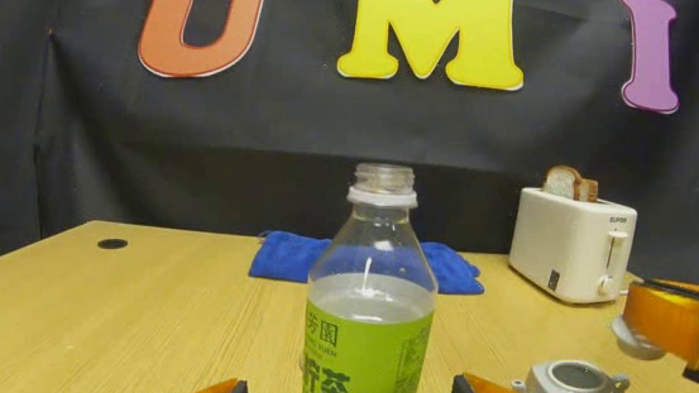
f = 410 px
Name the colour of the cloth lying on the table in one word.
Blue
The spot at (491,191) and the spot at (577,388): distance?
511 millimeters
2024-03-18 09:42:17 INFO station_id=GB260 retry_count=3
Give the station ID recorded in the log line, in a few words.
GB260
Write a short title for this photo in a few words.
Open drink bottle on a wooden table
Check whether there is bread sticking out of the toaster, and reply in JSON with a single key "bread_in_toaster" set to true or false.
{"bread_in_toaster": true}
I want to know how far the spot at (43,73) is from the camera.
688 millimeters
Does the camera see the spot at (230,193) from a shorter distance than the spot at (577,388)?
no
